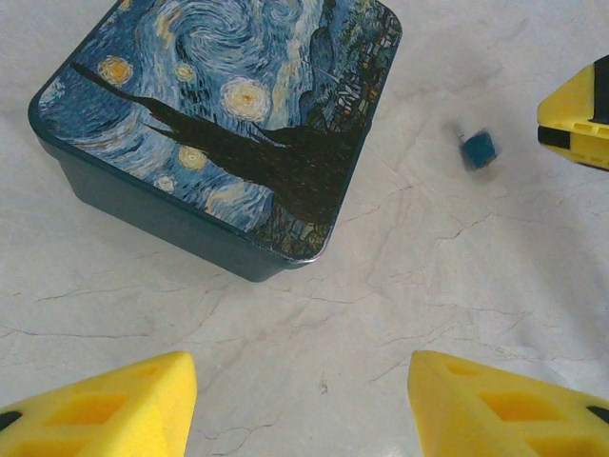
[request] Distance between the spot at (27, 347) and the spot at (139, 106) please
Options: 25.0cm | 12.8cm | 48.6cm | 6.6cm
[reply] 12.8cm
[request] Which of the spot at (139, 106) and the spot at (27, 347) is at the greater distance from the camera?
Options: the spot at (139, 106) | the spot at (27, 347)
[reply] the spot at (27, 347)
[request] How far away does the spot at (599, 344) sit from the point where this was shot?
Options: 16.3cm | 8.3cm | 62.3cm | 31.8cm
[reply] 31.8cm
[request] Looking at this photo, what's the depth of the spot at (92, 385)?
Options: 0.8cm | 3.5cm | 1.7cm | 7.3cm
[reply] 7.3cm
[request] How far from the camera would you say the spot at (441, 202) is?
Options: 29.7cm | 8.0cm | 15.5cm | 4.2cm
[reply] 29.7cm
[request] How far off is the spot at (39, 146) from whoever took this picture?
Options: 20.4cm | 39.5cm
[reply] 20.4cm
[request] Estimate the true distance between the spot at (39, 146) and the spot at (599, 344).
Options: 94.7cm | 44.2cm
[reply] 44.2cm
